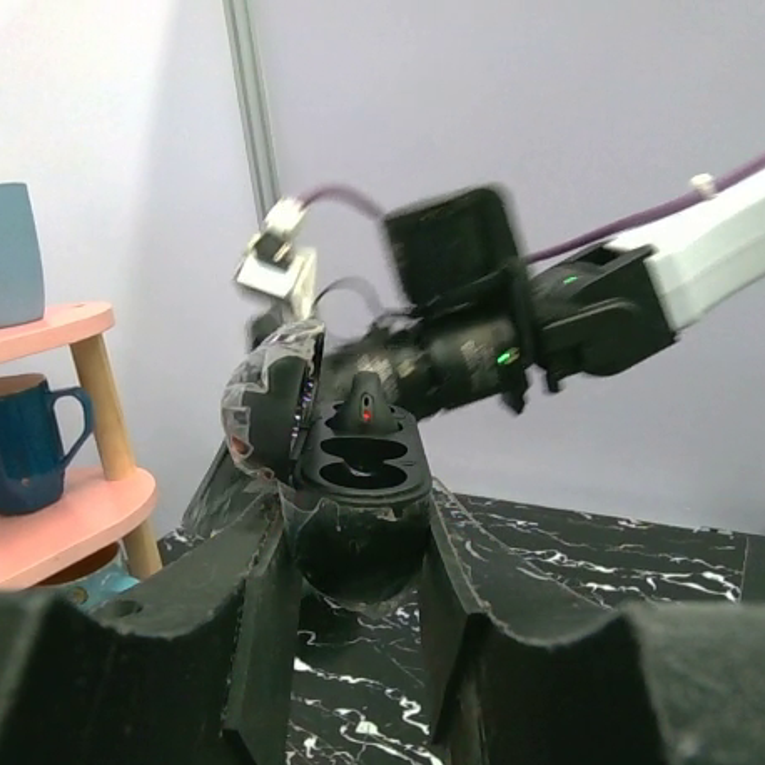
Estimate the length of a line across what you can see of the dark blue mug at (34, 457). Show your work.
Physical size ≈ 11.7 cm
Endpoints: (7, 376), (49, 502)
Size in the image = sqrt((49 - 7)^2 + (502 - 376)^2) = 133 px
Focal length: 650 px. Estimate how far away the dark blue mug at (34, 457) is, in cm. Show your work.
Depth = focal length * physical size / size in the image = 650 * 11.7 / 133 = 57.2 cm
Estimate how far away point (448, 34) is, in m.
0.811
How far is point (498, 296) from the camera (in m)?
0.356
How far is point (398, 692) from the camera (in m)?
0.582
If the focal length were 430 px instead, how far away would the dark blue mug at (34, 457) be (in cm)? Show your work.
Depth = focal length * physical size / size in the image = 430 * 11.7 / 133 = 37.8 cm
